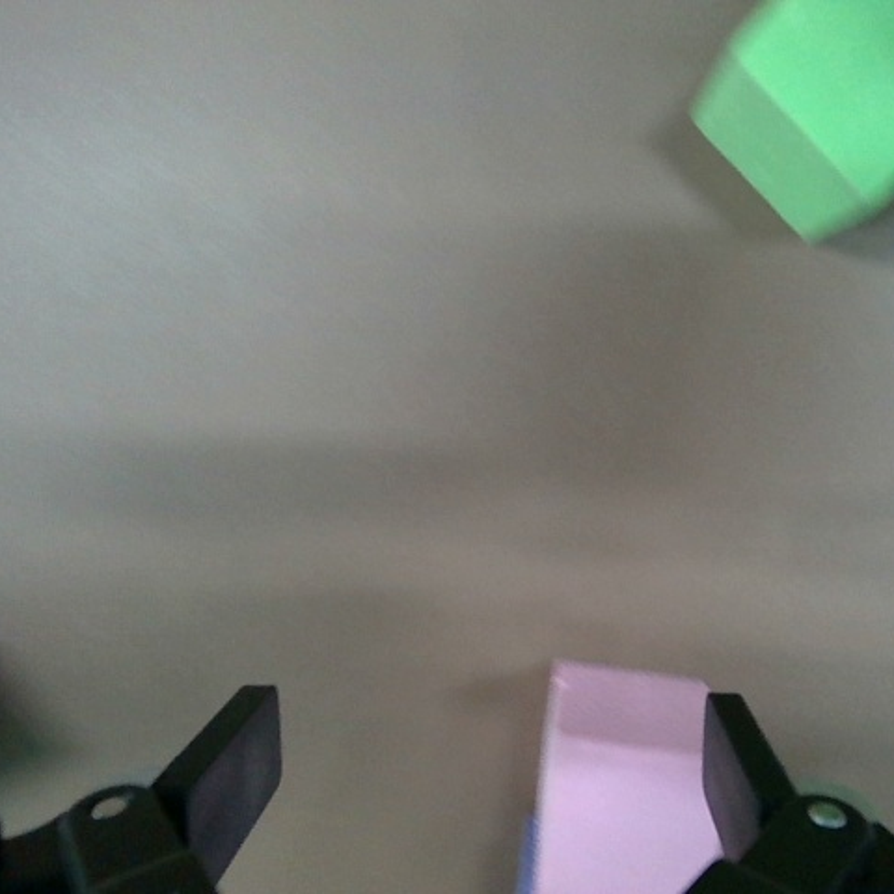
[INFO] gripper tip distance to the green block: 7.5 in
